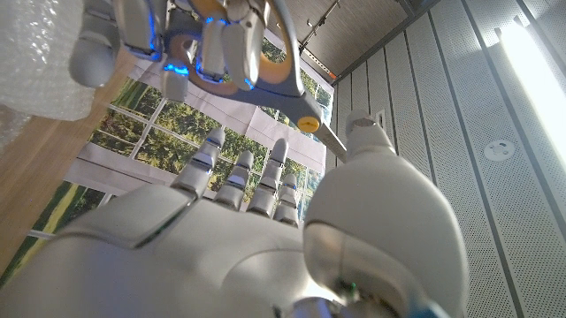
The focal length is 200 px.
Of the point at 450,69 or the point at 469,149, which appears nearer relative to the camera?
the point at 469,149

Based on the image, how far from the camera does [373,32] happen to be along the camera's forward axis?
1.867 m

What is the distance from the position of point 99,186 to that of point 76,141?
0.370 ft

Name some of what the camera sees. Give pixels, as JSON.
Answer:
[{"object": "scissors", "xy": [283, 84]}]

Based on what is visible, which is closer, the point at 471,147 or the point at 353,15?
the point at 471,147

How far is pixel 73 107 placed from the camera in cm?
28.2

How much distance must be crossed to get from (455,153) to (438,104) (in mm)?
367

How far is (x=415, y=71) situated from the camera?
1573 mm

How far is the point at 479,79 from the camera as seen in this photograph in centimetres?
119.0

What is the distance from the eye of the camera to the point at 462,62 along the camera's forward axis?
51.20 inches

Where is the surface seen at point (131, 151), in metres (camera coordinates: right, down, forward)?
(-0.449, -0.038, 0.568)

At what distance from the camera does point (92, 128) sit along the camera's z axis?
52.1 cm

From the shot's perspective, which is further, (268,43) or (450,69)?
(450,69)

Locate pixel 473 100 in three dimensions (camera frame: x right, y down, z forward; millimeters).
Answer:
(1122, -363, 1180)

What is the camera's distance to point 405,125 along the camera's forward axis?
59.01 inches

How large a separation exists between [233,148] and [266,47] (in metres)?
0.548

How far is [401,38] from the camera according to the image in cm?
179.6

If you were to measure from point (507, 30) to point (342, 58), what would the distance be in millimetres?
1266
